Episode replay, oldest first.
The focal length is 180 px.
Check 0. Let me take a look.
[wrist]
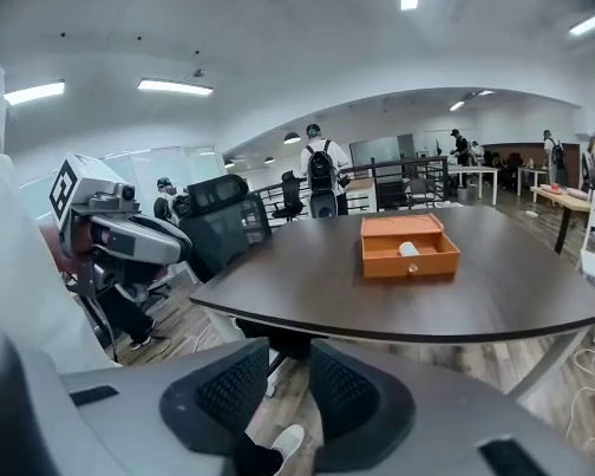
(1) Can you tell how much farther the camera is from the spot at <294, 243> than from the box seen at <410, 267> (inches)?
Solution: about 16.2 inches
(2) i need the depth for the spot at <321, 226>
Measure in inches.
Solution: about 38.1 inches
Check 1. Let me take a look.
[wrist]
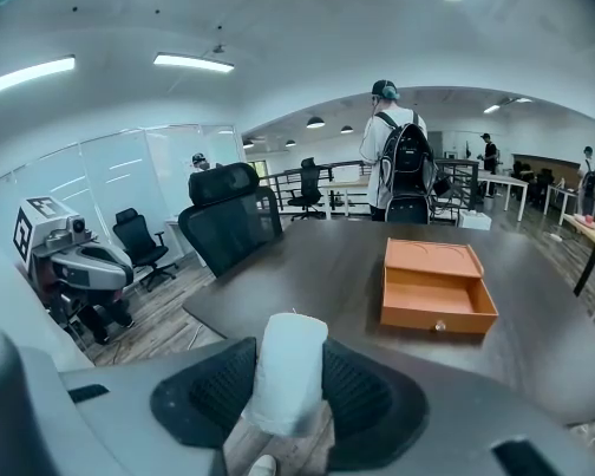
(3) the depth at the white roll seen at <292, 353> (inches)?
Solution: about 3.3 inches
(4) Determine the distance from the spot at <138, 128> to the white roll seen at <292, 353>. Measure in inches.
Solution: about 157.1 inches
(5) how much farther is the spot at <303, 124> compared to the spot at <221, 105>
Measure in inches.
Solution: about 27.7 inches
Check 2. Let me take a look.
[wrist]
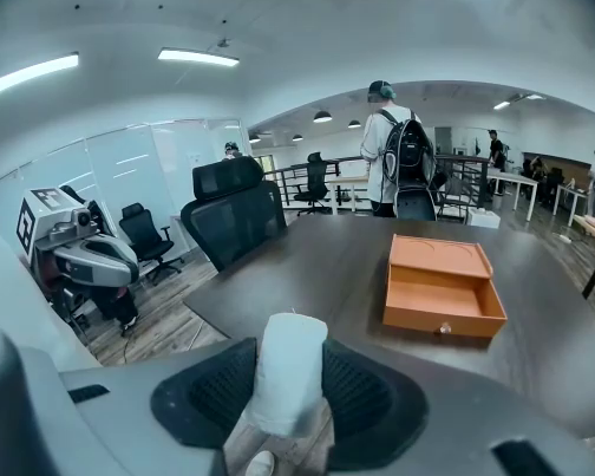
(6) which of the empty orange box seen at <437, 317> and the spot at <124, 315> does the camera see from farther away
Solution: the spot at <124, 315>
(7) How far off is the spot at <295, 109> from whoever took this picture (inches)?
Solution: about 132.4 inches
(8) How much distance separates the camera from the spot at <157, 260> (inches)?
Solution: about 92.2 inches
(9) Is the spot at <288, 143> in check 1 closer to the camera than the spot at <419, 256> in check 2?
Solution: nope
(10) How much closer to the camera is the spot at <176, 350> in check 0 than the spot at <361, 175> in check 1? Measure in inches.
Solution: 55.5 inches
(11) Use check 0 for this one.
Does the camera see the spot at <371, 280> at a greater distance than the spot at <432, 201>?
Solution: nope
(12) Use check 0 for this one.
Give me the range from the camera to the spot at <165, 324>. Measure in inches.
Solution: about 63.5 inches
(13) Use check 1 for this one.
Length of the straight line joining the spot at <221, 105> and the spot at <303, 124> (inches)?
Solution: about 79.9 inches
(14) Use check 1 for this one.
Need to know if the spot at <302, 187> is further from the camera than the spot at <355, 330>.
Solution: yep
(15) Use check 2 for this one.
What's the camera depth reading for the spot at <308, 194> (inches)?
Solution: about 137.9 inches
